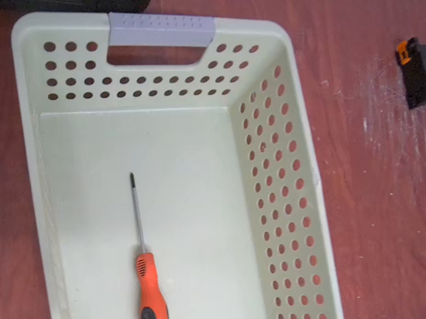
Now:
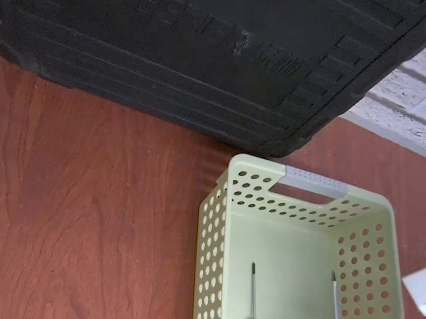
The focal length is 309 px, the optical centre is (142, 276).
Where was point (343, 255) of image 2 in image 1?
[248, 127]
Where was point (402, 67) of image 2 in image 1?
out of view
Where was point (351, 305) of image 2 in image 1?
[265, 190]
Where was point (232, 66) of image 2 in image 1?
out of view
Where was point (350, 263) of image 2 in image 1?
[257, 135]
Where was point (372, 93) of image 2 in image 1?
out of view
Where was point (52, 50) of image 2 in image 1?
out of view
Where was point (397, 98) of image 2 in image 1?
out of view
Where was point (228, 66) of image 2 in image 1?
out of view
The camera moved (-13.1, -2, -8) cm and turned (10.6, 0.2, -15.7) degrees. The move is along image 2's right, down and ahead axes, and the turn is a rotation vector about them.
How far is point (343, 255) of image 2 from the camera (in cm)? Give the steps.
In image 1: (248, 127)
Lens distortion: small, but non-square pixels can throw off triangulation
Depth ≈ 39.7 cm
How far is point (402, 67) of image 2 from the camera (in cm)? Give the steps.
In image 1: out of view, so can't triangulate
Depth ≈ 44.2 cm
